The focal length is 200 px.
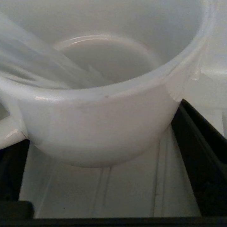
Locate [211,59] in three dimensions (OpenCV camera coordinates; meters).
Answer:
(0.065, -0.036, 0.147)

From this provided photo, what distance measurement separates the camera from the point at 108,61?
0.139 meters

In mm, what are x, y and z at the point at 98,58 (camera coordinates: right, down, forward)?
(-11, -38, 140)

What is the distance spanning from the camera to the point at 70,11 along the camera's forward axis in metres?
0.132

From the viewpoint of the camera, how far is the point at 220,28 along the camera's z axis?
0.135 meters

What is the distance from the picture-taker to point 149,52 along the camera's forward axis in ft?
0.453

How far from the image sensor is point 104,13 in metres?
0.133

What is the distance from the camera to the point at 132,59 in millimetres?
139

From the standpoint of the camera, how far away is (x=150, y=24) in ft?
0.417

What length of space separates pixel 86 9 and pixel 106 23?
16mm

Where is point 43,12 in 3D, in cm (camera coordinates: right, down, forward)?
(-4.6, -6.6, 12.7)

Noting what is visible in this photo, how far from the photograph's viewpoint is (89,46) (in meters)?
0.143

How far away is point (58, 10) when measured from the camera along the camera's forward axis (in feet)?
0.428
